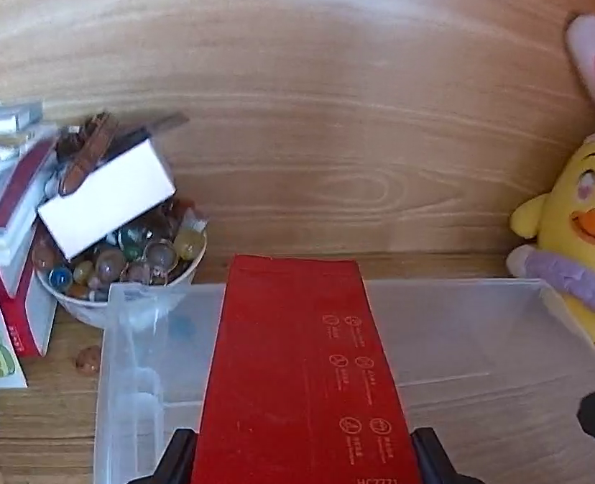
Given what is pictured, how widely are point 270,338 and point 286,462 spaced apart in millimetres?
48

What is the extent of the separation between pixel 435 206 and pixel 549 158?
0.127 meters

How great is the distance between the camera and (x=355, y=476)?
3.46 inches

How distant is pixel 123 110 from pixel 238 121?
0.257 feet

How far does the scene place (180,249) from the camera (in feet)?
0.842

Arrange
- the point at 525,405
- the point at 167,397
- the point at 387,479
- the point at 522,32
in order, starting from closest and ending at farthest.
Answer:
1. the point at 387,479
2. the point at 167,397
3. the point at 525,405
4. the point at 522,32

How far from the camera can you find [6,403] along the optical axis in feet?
0.688

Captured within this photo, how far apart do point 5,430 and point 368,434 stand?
0.217m

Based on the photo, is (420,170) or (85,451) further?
(420,170)

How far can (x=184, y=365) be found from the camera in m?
0.235

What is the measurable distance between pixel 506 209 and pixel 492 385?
19.1 cm

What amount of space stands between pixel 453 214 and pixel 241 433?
0.332 meters

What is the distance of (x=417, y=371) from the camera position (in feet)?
0.889

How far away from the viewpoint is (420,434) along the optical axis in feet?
0.324

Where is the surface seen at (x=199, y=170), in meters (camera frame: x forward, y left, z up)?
(0.307, 0.069, 0.052)

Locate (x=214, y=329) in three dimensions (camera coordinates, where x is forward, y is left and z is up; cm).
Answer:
(22.2, 4.3, -4.4)

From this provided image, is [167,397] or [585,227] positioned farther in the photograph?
[585,227]

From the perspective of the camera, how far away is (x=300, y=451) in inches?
3.67

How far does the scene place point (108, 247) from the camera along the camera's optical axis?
0.238m

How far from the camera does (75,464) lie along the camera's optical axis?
190 mm

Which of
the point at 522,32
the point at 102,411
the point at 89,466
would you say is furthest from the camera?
the point at 522,32

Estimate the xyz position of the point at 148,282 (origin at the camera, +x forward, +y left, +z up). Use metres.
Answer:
(0.232, 0.082, -0.020)

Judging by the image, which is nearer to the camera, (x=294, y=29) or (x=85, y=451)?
(x=85, y=451)
